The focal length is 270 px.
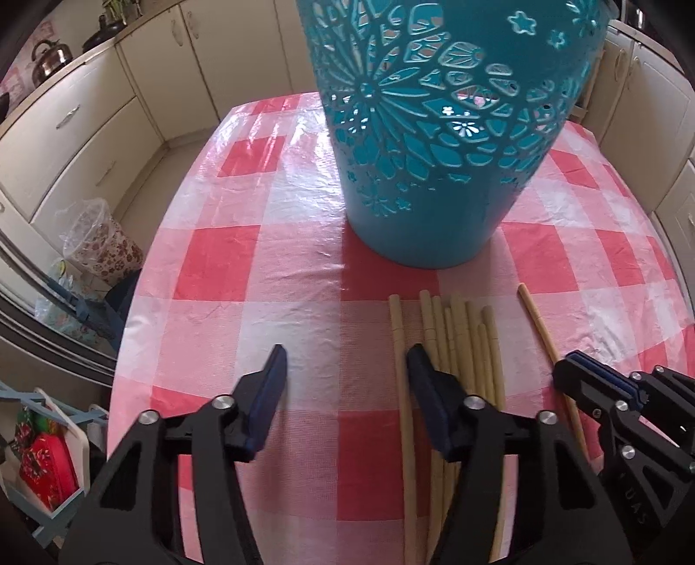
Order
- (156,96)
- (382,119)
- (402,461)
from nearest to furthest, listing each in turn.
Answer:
(382,119) < (402,461) < (156,96)

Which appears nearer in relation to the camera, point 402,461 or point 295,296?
point 402,461

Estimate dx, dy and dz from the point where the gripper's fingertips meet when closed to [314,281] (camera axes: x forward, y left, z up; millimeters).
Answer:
(18, 17, 35)

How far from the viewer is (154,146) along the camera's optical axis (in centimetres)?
96.7

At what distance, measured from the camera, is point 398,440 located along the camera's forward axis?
105 millimetres

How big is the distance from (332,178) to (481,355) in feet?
0.510

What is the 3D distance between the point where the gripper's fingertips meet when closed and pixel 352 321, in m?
0.016

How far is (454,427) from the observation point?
69 mm

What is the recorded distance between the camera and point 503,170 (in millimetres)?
76

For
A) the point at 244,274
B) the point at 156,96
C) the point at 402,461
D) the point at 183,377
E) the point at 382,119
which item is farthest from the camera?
the point at 156,96

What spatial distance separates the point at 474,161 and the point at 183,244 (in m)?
0.184

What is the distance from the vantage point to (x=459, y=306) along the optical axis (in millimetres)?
136

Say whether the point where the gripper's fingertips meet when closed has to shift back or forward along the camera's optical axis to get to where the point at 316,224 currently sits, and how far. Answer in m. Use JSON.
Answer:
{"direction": "forward", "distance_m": 0.038}

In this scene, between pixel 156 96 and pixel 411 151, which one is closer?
pixel 411 151

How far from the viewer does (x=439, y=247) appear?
12.6 centimetres

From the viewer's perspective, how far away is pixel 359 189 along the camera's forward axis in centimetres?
11.8

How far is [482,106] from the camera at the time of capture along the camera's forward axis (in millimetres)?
54

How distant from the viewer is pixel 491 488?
0.136 feet

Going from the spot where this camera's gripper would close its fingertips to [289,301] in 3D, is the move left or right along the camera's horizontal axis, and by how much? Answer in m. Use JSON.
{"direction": "left", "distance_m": 0.030}

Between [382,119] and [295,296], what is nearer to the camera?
[382,119]

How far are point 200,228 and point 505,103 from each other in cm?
19.3

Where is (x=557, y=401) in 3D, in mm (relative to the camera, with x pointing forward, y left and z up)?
(103, -118, -66)

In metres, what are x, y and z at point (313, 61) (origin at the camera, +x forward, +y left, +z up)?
(0.076, 0.012, 0.085)

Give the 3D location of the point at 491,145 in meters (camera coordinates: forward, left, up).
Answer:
(0.066, -0.045, 0.042)

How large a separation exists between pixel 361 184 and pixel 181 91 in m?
1.283

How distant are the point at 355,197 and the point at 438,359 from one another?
0.296 feet

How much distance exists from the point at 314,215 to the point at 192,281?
92 millimetres
